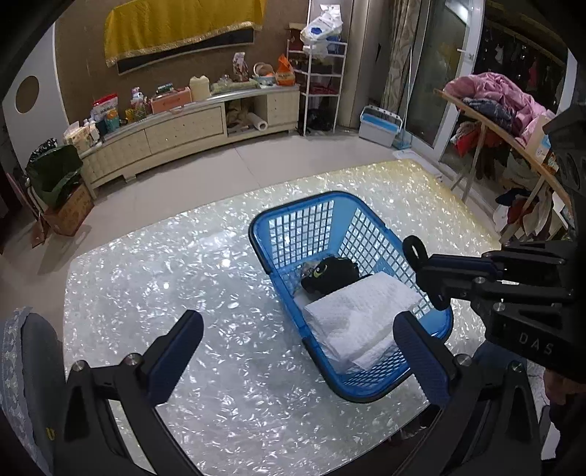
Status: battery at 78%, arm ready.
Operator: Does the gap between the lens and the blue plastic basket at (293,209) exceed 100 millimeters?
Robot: yep
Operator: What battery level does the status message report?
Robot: 78%
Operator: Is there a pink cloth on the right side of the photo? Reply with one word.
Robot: Yes
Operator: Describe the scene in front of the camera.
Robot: Black gripper parts and a black robot arm reach over a light, patterned surface holding an open container with white and black items inside. Behind it is a room with a long, low cabinet covered in assorted objects, a narrow shelf rack and a doorway. On the right, pink and dark fabrics are piled on a wooden surface.
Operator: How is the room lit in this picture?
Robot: Fairly bright, even indoor light
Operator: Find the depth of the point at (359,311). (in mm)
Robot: approximately 252 millimeters
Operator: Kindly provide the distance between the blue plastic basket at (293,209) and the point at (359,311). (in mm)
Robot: approximately 166 millimeters
